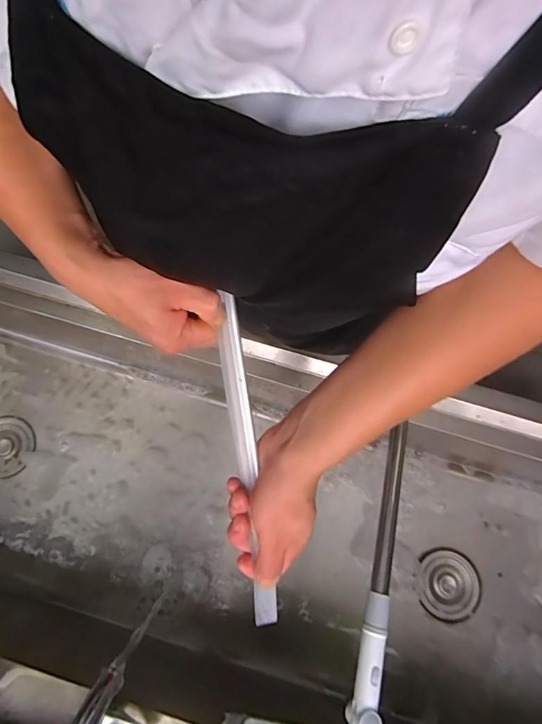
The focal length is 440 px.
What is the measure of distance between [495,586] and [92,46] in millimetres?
896

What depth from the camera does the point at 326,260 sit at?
0.875 ft

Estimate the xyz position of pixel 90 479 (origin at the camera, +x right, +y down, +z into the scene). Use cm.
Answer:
(-32.4, 20.8, 77.8)

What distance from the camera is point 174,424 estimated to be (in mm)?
822

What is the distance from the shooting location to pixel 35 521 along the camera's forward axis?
735 millimetres

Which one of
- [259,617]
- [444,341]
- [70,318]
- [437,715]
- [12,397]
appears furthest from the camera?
[12,397]

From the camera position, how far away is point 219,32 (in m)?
0.150

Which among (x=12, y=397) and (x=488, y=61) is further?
(x=12, y=397)

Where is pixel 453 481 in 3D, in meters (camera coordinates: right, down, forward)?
(0.322, 0.212, 0.807)

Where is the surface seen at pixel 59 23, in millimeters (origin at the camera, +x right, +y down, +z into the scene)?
(-89, -142, 174)

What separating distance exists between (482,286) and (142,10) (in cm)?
27.6

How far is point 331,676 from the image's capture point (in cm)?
69.6

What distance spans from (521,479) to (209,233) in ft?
2.550

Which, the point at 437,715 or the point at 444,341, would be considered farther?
the point at 437,715

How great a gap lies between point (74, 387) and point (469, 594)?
30.51 inches

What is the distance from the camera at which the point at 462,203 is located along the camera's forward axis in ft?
0.691

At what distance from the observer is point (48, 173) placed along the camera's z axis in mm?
334

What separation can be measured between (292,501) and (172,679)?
547 millimetres

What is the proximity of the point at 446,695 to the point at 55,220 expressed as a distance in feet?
2.791

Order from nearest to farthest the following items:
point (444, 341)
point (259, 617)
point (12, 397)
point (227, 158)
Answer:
point (227, 158) < point (444, 341) < point (259, 617) < point (12, 397)

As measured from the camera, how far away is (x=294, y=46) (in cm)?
15.2

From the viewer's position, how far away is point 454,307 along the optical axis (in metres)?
0.338

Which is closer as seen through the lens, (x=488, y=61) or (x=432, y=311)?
(x=488, y=61)
